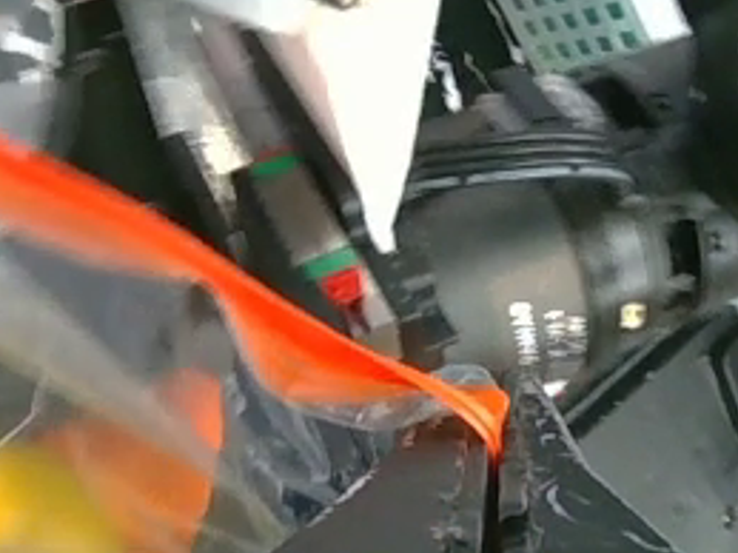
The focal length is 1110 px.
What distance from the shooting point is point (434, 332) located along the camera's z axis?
16.6 cm

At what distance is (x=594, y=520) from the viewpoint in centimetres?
9.3

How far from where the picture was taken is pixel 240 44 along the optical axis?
0.186 metres

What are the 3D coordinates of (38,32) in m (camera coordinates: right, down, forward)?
(-0.058, -0.043, 0.203)

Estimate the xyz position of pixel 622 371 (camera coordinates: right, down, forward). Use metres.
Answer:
(0.106, 0.040, 0.458)

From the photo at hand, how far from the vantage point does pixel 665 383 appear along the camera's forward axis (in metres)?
0.465

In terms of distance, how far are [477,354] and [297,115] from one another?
5.1 cm

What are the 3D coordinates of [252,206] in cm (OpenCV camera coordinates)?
(-1.7, -1.1, 17.4)

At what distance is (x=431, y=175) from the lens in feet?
0.620

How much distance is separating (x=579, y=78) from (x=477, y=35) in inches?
8.34

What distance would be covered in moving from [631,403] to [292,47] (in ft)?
1.085

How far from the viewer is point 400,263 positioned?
168mm

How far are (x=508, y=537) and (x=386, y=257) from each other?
0.265 feet

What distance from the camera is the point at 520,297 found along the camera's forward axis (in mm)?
189

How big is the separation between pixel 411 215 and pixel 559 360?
0.125 ft

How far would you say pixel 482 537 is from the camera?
0.093 metres

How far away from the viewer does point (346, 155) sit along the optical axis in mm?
161
